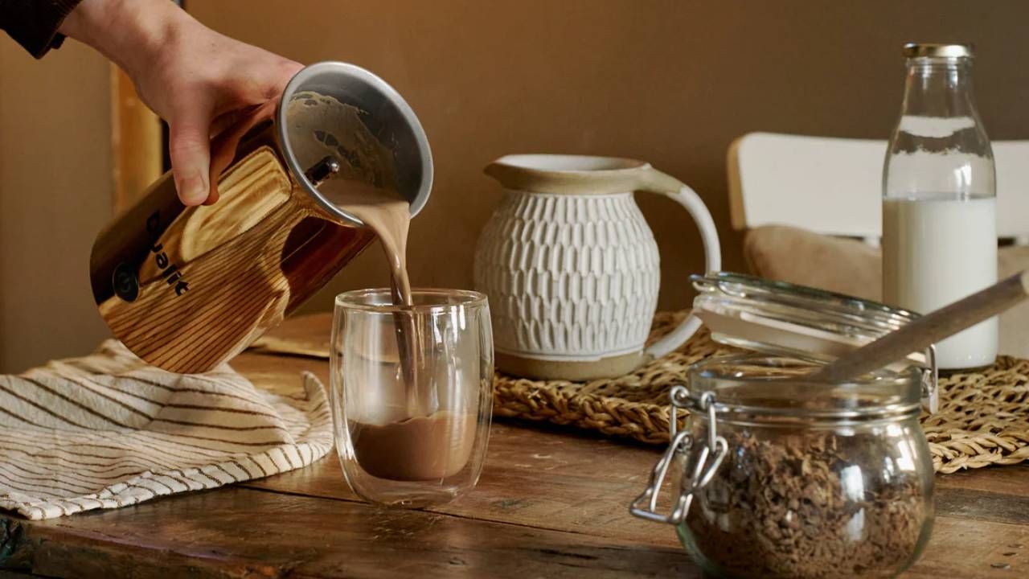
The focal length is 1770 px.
How wide does the white ceramic pitcher measure? Tell me briefly. Just about 16 centimetres.
Which one is closer up, the glass milk bottle or the metal wire bail clasp? Answer in a sentence. Pretty sure it's the metal wire bail clasp.
Need to know how long the jar lid near <800, 322> is before moving on. Tell me briefly. Roughly 11 centimetres.
Can I get the width of the metal milk jug? Tell me briefly. Something like 10 centimetres.
How far into the scene is the double-walled glass cup, counting from the camera? Tell me briefly. Roughly 87 centimetres.
Across, is the double-walled glass cup bigger than 17 centimetres? True or false? false
